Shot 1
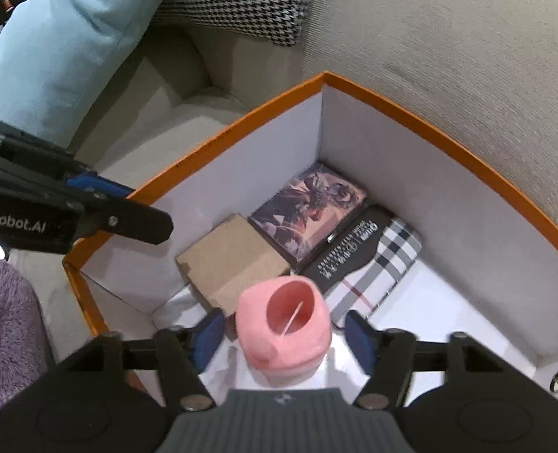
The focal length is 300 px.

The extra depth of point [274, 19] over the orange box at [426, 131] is 0.064 m.
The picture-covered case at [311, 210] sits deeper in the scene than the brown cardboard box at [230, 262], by 0.034 m.
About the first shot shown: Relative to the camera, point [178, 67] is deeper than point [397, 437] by 0.354 m.
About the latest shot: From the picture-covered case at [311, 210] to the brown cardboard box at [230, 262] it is 0.076 m.
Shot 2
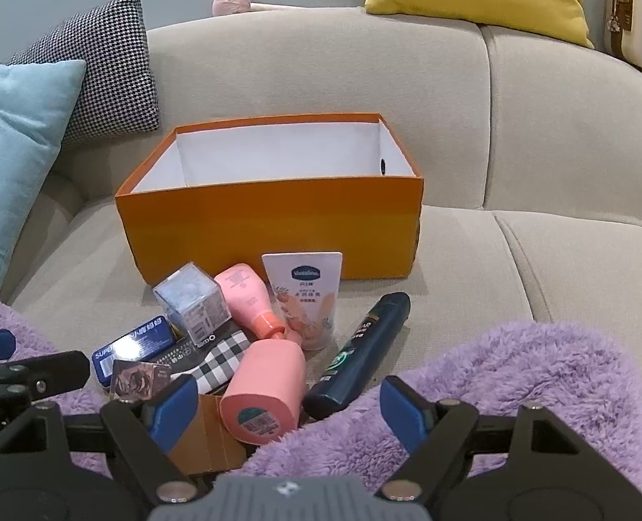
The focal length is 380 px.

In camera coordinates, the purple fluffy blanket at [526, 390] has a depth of 0.188 m.
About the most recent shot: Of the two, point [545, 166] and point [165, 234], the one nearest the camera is point [165, 234].
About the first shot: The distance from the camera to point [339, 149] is 0.238 m.
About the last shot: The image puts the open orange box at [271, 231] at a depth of 0.400 m.
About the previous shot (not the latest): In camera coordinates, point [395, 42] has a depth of 0.196 m.
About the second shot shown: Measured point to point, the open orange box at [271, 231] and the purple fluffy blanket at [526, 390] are 0.290 m apart.
